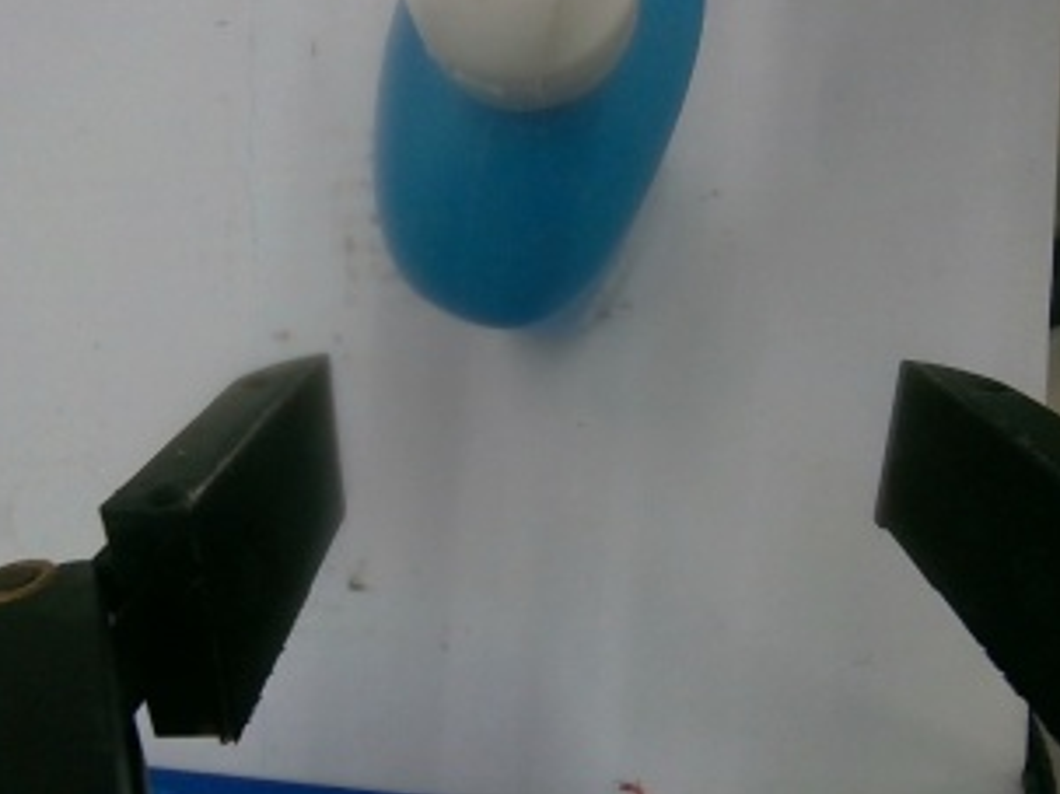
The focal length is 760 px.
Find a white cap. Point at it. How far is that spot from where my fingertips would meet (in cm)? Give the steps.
Where the fingertips would meet: at (600, 428), depth ≈ 11.4 cm
White cap: at (523, 19), depth ≈ 9.7 cm
Ahead = object depth - fingertip depth = 9.7 - 11.4 = -1.7 cm
Right of the fingertips ≈ -1.1 cm
Down from the fingertips ≈ -5.4 cm
Straight-line distance = √(ahead² + right² + down²) = √((-1.7)² + (-1.1)² + (-5.4)²) = 5.8 cm
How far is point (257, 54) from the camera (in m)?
0.29
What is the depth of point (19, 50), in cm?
30.4
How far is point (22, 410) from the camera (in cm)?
31.2
